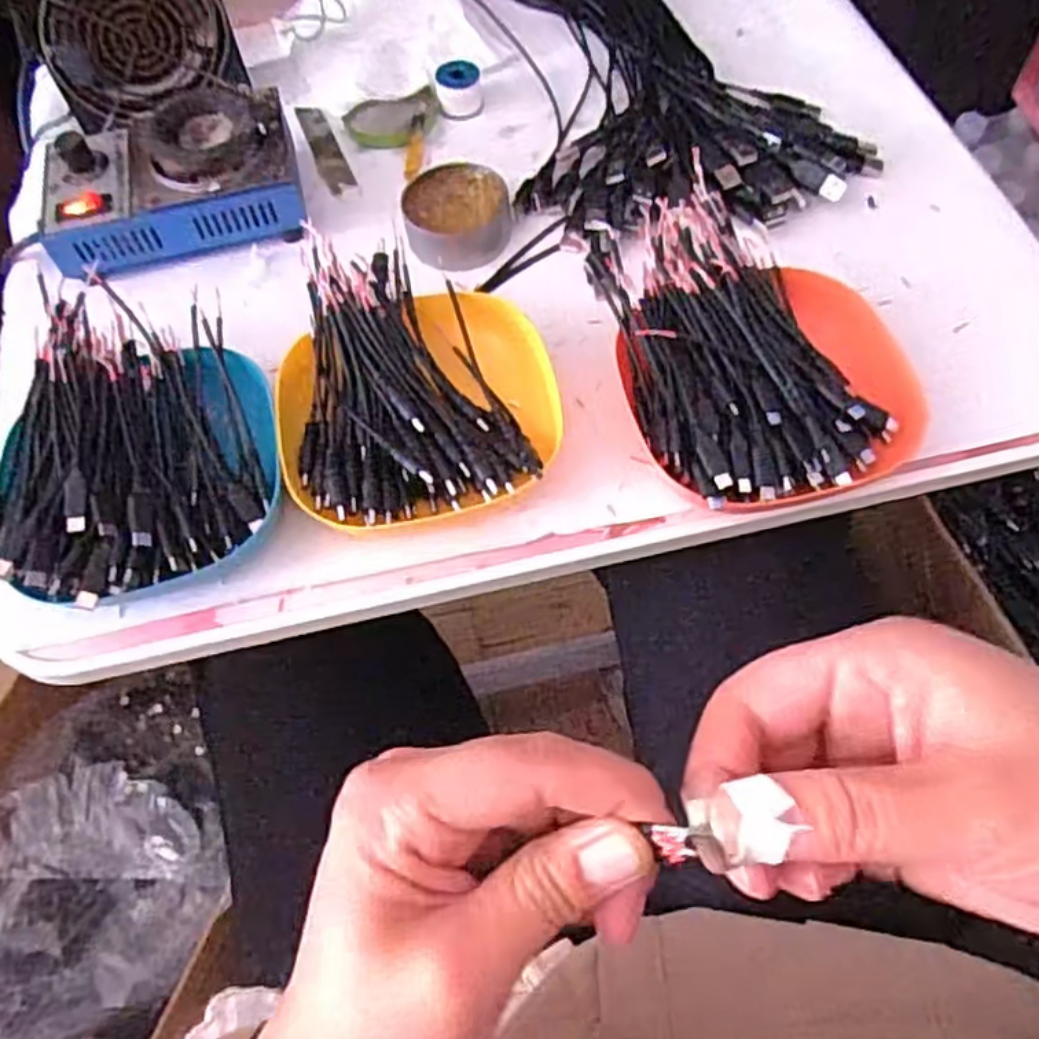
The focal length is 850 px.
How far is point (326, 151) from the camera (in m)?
0.574
